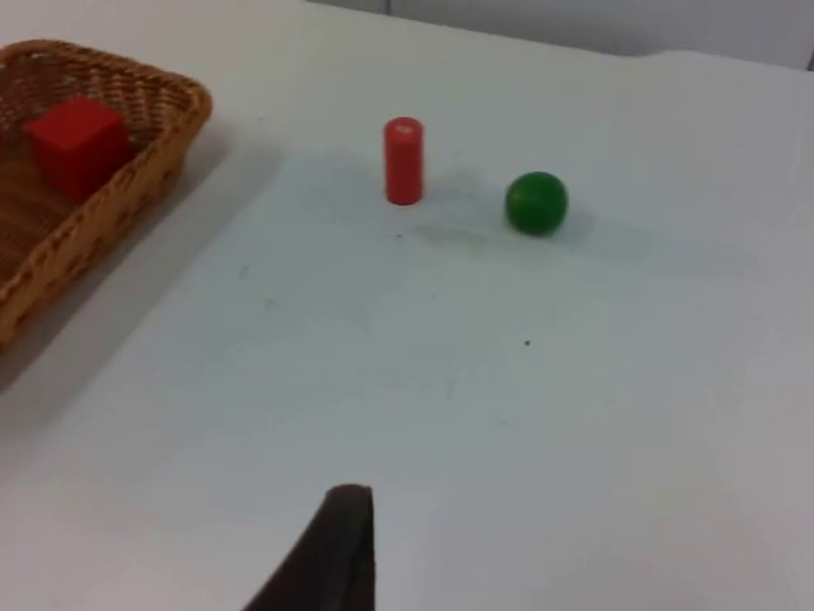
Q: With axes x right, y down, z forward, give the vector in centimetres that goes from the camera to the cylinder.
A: (-0.2, -13.6, 54.1)
